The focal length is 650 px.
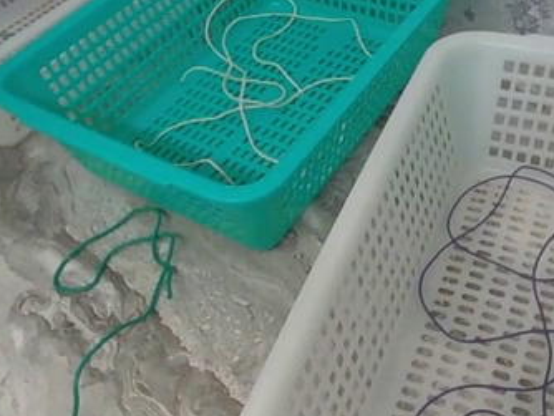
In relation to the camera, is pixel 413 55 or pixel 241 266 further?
pixel 413 55

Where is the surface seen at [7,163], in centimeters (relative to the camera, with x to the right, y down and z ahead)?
(-23.7, -4.0, 58.6)

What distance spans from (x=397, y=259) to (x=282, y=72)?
27.2 centimetres

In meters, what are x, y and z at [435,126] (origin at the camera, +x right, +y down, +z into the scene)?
(0.108, -0.055, 0.435)

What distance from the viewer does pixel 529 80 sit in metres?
0.441

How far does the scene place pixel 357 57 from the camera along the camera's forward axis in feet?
2.006

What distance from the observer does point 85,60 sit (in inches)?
21.33

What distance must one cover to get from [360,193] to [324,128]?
0.203 feet

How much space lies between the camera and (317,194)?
1.663ft

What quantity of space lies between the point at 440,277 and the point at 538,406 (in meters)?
0.104

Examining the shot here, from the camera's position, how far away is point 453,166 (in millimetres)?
473

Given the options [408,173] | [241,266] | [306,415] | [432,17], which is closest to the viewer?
[306,415]

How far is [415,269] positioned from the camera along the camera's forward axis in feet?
1.402

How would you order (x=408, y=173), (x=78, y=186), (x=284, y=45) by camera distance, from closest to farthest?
(x=408, y=173) < (x=78, y=186) < (x=284, y=45)

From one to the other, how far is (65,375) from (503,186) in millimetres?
336

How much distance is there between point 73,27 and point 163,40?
95 millimetres

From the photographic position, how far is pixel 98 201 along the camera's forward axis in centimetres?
53.8

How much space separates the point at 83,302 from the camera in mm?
473

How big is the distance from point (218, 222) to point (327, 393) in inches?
6.42

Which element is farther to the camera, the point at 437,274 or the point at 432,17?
the point at 432,17

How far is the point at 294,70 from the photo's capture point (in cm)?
61.1

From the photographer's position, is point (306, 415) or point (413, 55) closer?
point (306, 415)

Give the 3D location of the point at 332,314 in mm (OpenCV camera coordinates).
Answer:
(29, 55, 334)
